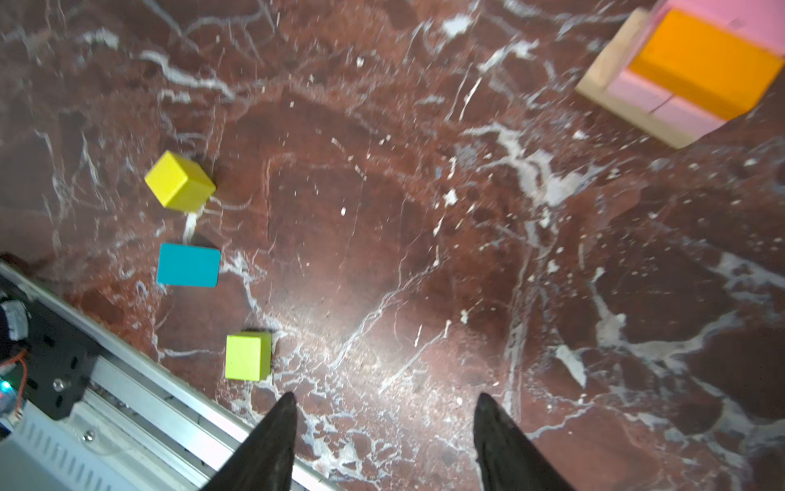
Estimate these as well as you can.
sideways + vertical offset from gripper axis to the yellow cube @ (x=180, y=182)
A) 0.154 m left and 0.033 m up
B) 0.154 m right and 0.033 m up
C) 0.154 m right and 0.033 m down
D) 0.154 m left and 0.033 m down
A) 0.154 m left and 0.033 m up
The lime cube @ (x=248, y=356) right of the gripper?
A) Yes
B) No
B) No
If we only count the gripper's forward direction, how far is the yellow cube @ (x=180, y=182) from the fingertips?
A) 0.084 m
B) 0.046 m
C) 0.276 m
D) 0.152 m
D) 0.152 m
